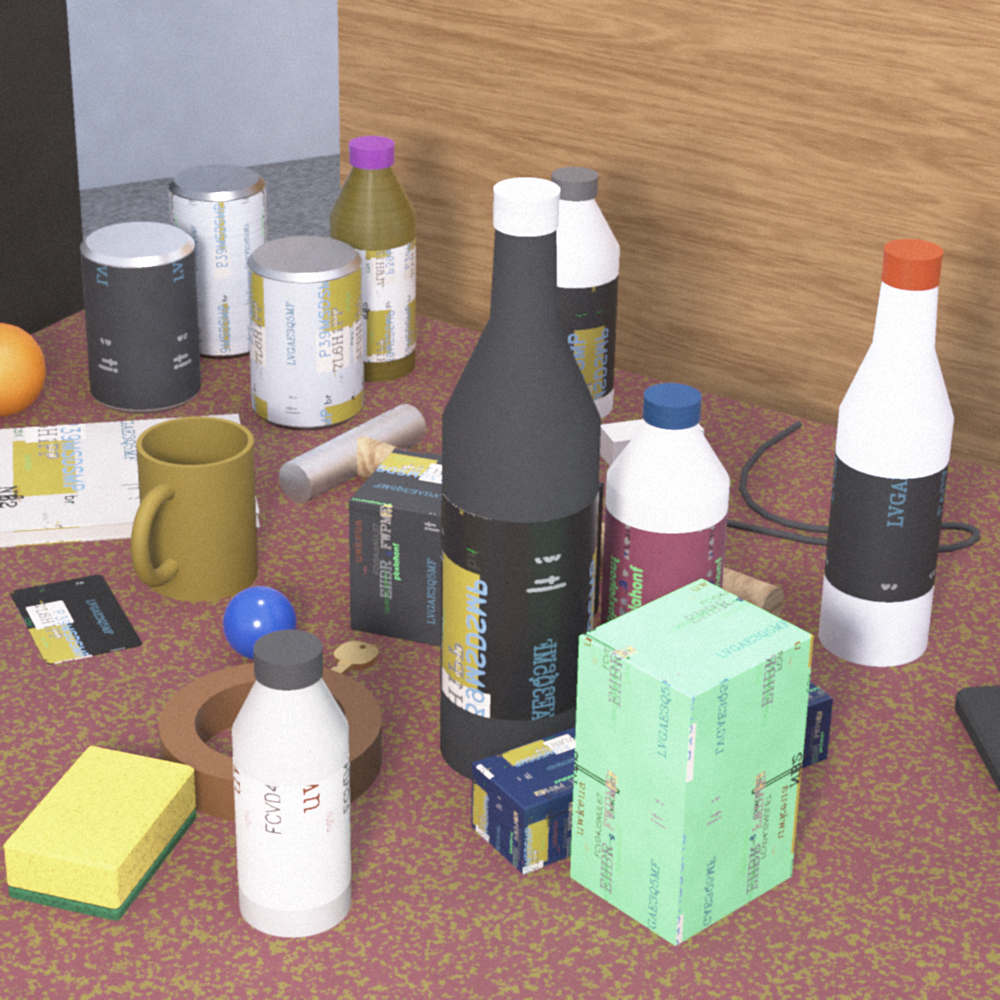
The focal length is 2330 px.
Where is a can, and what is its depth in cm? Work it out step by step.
Pixel: (221, 248)
Edge pixels: (216, 164), (222, 358)
Size in the image = √((222 − 216)² + (358 − 164)²) = 194 px
Real size ≈ 13.3 cm
Distance = focal length × real size / size in the image = 2330 × 13.3 / 194 = 159.7 cm
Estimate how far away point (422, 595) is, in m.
1.269
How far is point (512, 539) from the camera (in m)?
1.096
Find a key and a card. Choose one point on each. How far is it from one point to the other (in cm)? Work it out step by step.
Key: pixel (355, 656), depth ≈ 126.3 cm
Card: pixel (75, 619), depth ≈ 129.9 cm
Gap across the image ≈ 15.9 cm
Depth gap = 129.9 − 126.3 = 3.6 cm
Straight-line distance = √(gap across the image² + depth gap²) = √(15.9² + 3.6²) = 16.3 cm
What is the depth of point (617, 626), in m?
1.041
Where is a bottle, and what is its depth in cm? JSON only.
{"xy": [663, 506], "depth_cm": 119.8}
